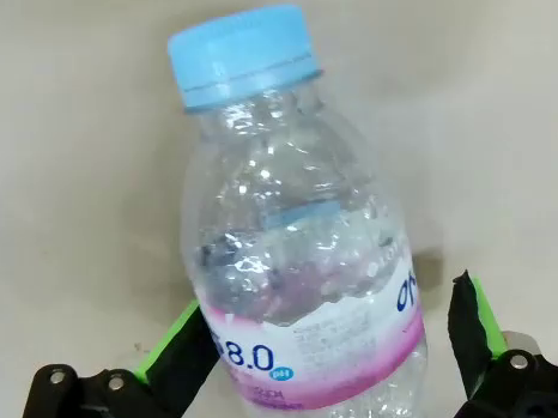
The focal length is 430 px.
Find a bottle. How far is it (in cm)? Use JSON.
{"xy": [297, 254], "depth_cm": 9.4}
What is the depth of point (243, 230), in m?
0.10
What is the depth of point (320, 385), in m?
0.10
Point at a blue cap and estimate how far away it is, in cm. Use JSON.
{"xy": [234, 56], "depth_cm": 8.8}
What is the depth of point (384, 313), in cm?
9.9
